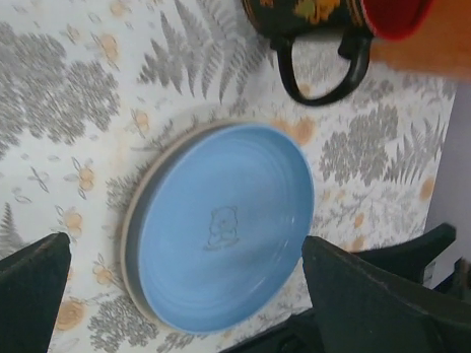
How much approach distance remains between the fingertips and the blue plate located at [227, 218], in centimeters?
14.2 cm
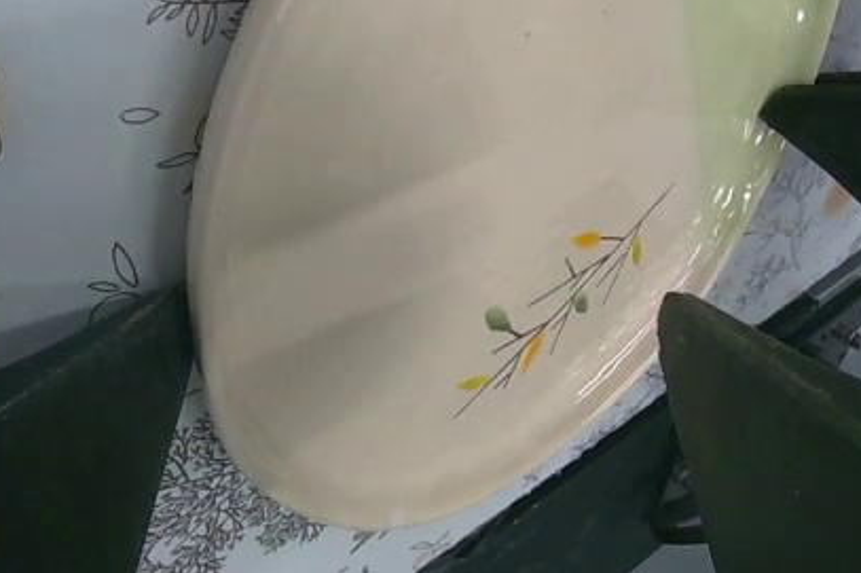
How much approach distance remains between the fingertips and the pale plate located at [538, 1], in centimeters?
6.0 cm
